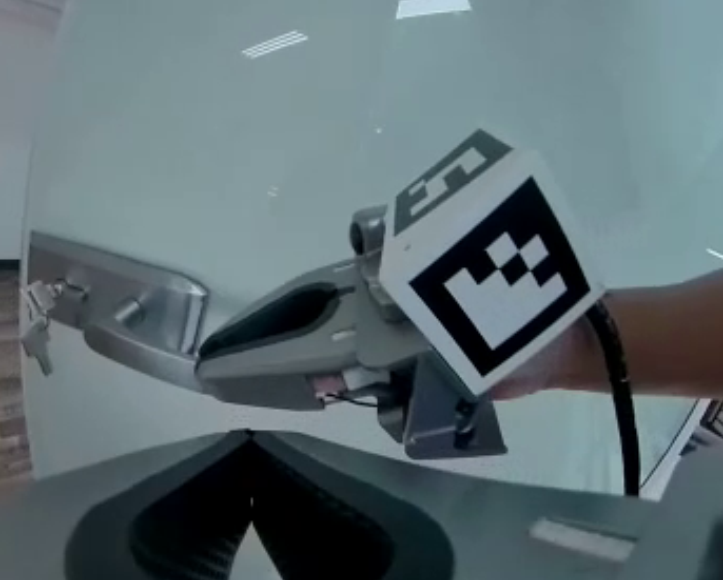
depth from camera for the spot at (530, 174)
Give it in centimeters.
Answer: Roughly 9.3 centimeters.
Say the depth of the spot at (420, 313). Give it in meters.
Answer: Roughly 0.105 meters.
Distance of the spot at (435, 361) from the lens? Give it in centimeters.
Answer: Roughly 11.7 centimeters.
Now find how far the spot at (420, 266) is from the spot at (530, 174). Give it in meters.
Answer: Roughly 0.043 meters.
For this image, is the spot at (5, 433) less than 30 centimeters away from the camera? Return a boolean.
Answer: False
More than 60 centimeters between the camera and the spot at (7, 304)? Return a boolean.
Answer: True
